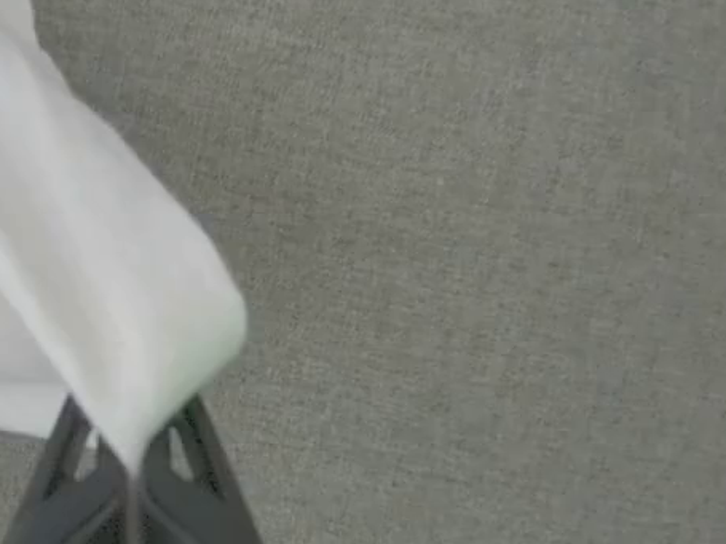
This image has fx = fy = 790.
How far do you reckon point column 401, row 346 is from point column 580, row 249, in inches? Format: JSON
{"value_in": 1.9}
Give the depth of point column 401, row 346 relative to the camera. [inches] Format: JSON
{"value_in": 7.8}
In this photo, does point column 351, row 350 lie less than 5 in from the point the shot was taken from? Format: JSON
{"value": false}
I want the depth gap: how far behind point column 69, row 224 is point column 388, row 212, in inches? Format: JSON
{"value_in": 3.8}
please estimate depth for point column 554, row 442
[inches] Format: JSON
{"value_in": 8.2}
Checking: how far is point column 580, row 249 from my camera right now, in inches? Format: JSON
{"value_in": 8.3}
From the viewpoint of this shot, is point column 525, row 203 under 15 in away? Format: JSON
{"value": true}
